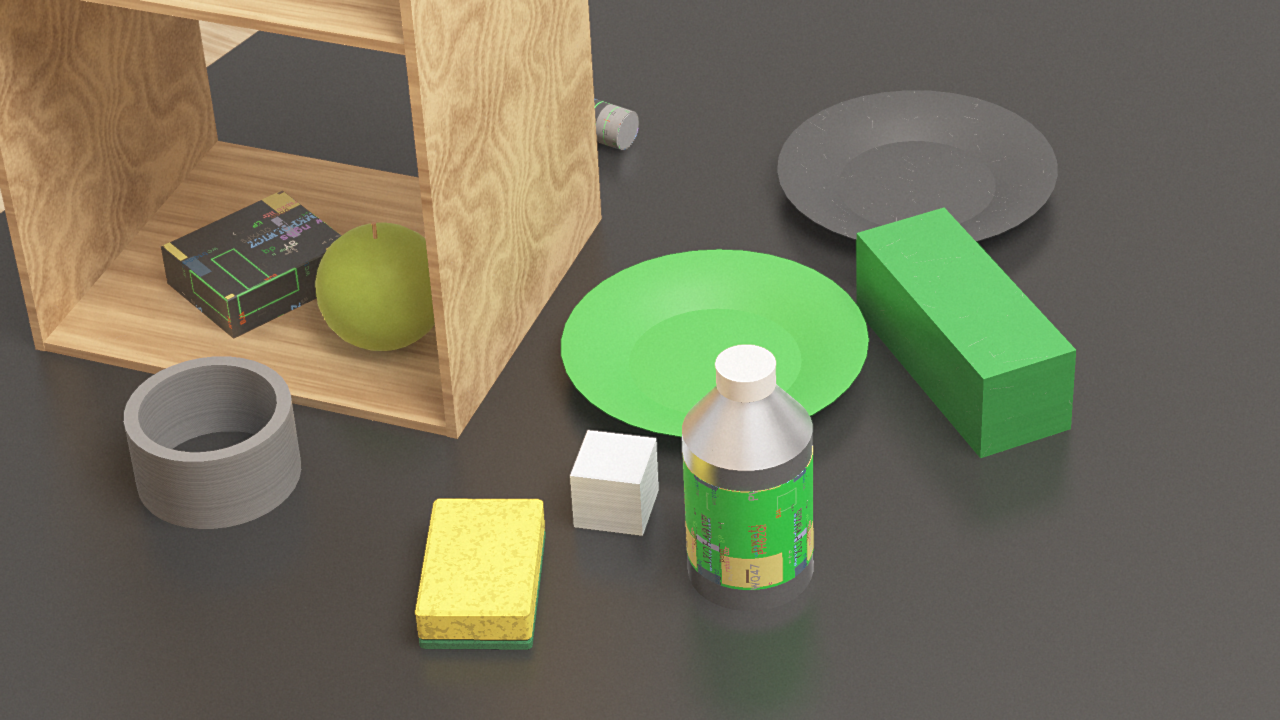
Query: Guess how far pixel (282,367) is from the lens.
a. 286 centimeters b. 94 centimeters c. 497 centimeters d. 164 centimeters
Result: d.
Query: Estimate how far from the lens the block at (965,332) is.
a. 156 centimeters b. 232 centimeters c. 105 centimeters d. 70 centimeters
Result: a.
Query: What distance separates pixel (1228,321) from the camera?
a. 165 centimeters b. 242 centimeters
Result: a.
